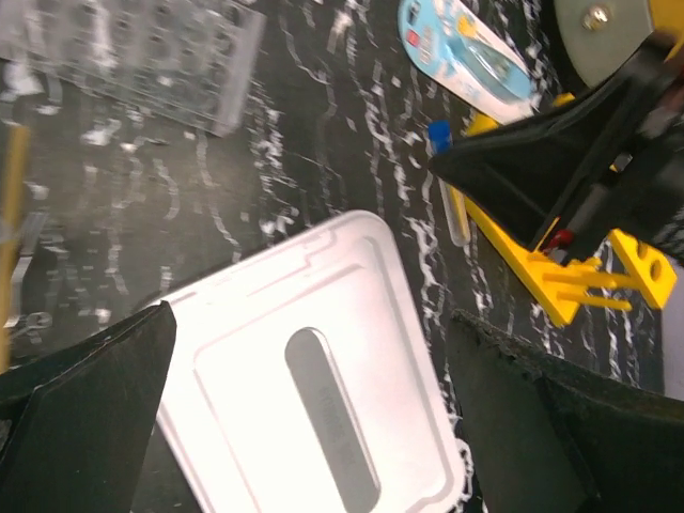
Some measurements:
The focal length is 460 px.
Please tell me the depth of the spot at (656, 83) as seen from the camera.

About 17.9 centimeters from the camera.

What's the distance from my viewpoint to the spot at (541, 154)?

Around 22.9 centimeters.

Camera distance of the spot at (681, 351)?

Looks like 65.0 centimeters.

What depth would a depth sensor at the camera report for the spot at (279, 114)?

About 33.5 centimeters from the camera.

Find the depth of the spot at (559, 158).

Estimated at 22.4 centimeters.

